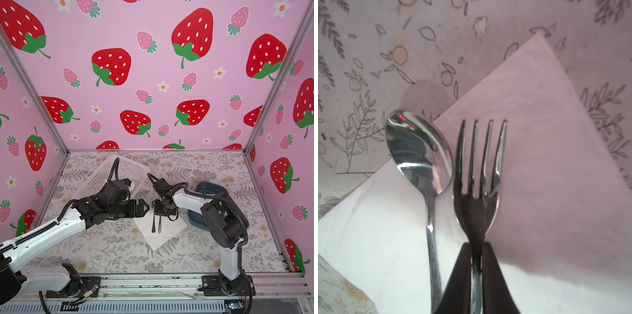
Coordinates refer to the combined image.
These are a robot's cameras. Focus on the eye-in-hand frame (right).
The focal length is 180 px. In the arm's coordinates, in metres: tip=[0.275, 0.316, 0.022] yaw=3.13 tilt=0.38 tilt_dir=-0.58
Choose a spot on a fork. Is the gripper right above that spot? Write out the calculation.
Fork: at (477, 214)
Where the gripper would land: (479, 242)
Error right in the picture ≈ 0.002 m
Error up in the picture ≈ 0.022 m
Picture right, in the arm's axes = (cos(yaw), sin(yaw)) = (cos(3.13), sin(3.13)) = (-1.000, 0.012)
Picture up, in the arm's axes = (-sin(yaw), cos(yaw)) = (-0.012, -1.000)
Move = error right · picture right + error up · picture up = 0.002 · (-1.000, 0.012) + 0.022 · (-0.012, -1.000) = (-0.002, -0.022) m
Target = tip + move = (0.275, 0.316) + (-0.002, -0.022) = (0.273, 0.294) m
Length of the move = √((-0.002)² + (-0.022)²) = 0.022 m
Lined up (within 0.02 m)? 0.022 ≥ 0.02, so no
